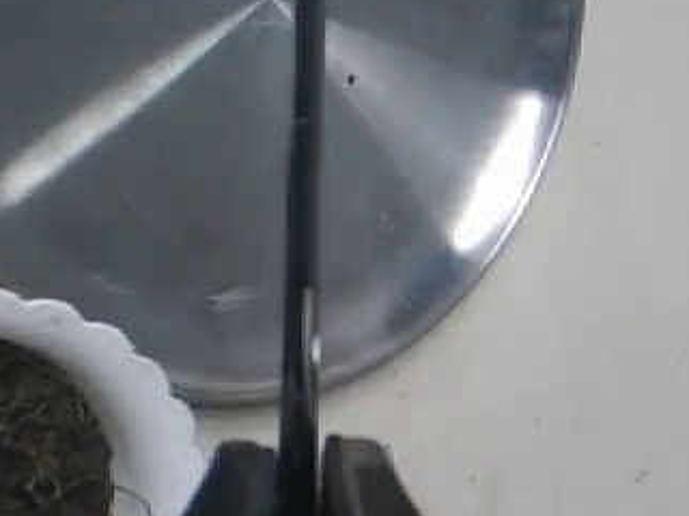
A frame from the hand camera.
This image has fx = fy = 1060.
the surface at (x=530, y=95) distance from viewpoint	0.403 metres.
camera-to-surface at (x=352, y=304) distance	0.371 metres.
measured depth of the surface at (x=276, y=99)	0.342 metres.
